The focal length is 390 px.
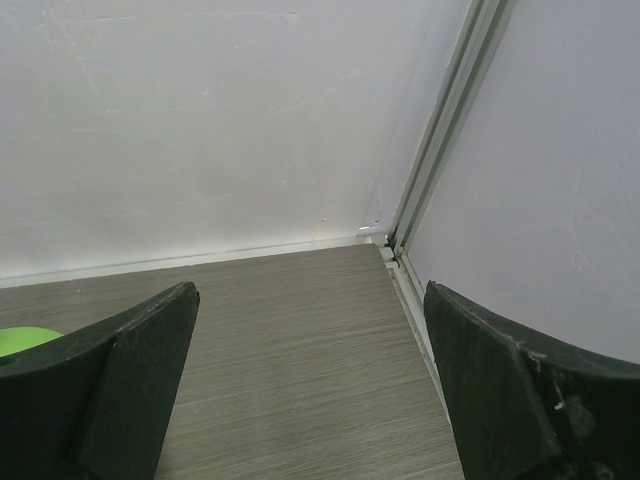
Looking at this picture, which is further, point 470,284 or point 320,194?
point 320,194

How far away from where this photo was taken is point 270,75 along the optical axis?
1.349 feet

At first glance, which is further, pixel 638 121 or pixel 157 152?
pixel 157 152

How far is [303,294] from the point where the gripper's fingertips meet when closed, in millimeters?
412

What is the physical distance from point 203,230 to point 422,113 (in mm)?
337

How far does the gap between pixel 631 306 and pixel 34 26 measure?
0.541m

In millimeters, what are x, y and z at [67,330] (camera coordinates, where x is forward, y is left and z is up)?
(491, 312, -109)

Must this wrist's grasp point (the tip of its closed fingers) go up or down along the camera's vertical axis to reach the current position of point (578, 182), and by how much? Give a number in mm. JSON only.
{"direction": "up", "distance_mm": 71}

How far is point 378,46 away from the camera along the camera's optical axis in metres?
0.412

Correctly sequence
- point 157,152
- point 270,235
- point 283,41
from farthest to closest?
point 270,235
point 157,152
point 283,41

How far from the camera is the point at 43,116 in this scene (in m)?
0.391

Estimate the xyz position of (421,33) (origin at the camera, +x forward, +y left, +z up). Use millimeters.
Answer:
(411, -113, 223)

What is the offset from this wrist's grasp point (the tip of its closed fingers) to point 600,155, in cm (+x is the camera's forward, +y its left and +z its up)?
(16.5, -23.3, 9.0)

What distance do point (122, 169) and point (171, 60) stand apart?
0.489 ft

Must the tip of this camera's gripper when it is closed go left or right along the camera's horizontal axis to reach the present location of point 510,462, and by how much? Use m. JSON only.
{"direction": "right", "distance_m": 0.045}

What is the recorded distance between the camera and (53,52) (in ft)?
1.147

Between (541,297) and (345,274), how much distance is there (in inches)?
10.49

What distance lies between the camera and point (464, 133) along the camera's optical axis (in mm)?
480

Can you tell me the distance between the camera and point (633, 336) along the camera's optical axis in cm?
30.5

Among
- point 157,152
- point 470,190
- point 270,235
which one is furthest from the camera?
point 270,235

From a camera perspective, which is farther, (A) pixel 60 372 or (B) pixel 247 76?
(B) pixel 247 76

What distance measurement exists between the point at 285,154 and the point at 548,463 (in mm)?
456

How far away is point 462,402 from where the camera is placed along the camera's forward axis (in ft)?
0.368

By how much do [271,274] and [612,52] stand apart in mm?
444

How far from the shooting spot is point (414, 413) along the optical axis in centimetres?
46.6

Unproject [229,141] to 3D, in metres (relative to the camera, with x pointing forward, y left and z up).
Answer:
(0.462, 0.100, 0.121)

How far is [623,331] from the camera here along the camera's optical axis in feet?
1.023
